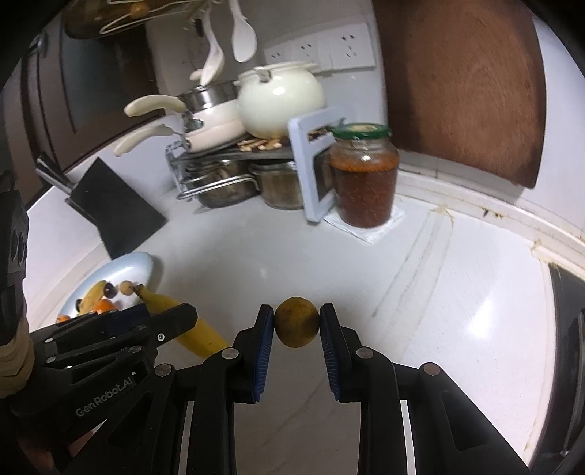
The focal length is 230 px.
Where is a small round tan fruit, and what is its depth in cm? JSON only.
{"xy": [295, 315], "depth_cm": 11.3}
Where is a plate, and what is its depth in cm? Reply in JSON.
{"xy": [135, 268], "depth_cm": 35.5}
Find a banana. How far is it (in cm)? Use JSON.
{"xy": [202, 340], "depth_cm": 14.5}
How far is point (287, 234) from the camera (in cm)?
35.8
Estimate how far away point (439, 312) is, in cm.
20.2
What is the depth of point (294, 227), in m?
0.37
